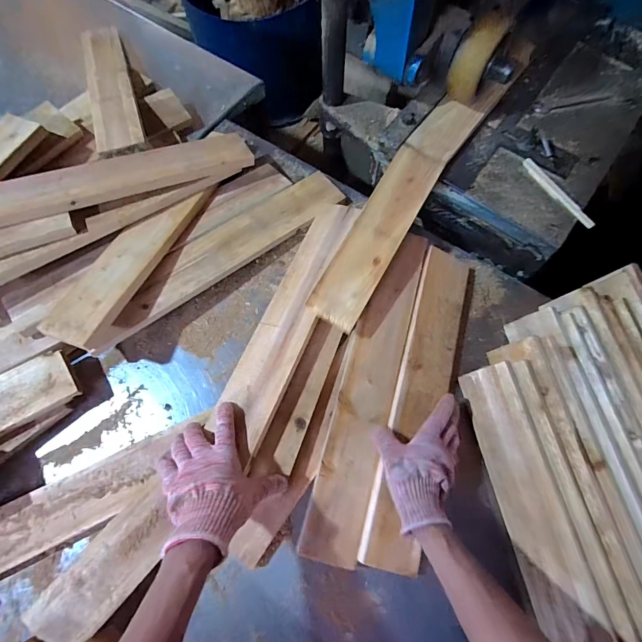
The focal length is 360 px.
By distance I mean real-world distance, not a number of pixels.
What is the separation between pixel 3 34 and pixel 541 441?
1.340m

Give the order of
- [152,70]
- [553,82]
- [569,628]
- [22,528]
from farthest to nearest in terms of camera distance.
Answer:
[152,70] > [553,82] > [22,528] > [569,628]

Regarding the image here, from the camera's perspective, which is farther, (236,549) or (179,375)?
(179,375)

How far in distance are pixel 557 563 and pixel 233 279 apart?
617mm

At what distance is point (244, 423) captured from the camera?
48.2 centimetres

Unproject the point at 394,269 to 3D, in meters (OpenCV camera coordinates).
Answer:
(0.121, -0.083, 0.590)

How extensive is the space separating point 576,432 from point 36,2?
1.380 m

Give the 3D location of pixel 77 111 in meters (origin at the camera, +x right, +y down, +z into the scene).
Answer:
(-0.477, -0.411, 0.731)

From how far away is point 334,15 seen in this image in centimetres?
57.5

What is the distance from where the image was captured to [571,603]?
0.415 m

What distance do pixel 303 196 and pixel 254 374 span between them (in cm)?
35.2

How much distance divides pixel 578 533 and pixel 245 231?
0.645 metres

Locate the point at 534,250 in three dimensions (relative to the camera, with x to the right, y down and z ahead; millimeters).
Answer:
(351, -116, 589)

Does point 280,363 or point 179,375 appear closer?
point 280,363

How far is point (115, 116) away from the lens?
2.168 feet

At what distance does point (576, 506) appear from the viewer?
44.2 centimetres

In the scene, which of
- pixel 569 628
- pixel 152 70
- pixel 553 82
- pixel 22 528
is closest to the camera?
pixel 569 628

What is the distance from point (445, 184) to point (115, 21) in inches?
33.98

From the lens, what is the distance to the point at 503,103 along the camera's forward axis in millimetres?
662

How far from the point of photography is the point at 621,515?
433mm

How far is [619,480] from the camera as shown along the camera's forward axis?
45.1cm

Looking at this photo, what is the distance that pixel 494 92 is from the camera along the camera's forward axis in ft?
2.104
